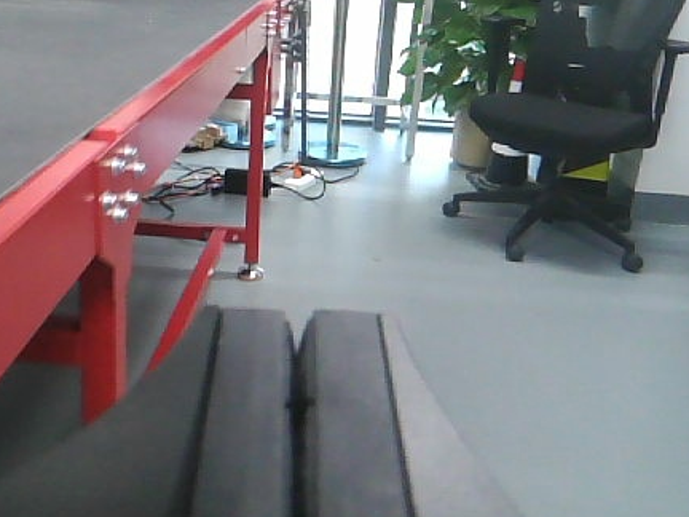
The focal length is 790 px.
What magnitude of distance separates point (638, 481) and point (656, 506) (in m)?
0.070

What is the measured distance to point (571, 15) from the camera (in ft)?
9.385

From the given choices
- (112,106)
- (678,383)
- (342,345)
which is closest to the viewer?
(342,345)

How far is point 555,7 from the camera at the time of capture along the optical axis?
9.458 feet

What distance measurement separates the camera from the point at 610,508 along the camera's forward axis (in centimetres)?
153.9

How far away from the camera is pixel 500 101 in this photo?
8.856ft

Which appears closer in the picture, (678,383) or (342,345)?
(342,345)

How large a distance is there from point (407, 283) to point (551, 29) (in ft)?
3.884

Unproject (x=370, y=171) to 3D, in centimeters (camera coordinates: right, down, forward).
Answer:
(11.8, -38.4, 346.1)

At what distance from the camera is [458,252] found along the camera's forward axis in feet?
8.672

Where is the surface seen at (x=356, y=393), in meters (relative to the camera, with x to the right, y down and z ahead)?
(0.001, 0.017, 0.099)

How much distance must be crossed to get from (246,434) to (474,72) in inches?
134.58

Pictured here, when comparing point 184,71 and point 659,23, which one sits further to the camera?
point 659,23

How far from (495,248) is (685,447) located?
42.45 inches

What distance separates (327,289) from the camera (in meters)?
2.325

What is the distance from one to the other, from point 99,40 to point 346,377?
1.282m

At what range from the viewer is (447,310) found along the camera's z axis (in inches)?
88.72

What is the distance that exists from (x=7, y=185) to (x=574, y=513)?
1.247 metres

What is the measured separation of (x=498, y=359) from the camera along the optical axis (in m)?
2.012

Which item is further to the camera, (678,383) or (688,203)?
(688,203)

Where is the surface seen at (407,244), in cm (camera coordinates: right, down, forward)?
(21.3, -4.8, 269.3)

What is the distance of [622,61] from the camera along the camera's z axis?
2803 millimetres

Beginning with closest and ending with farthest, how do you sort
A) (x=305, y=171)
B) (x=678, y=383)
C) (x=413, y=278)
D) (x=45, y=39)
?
(x=45, y=39) → (x=678, y=383) → (x=413, y=278) → (x=305, y=171)
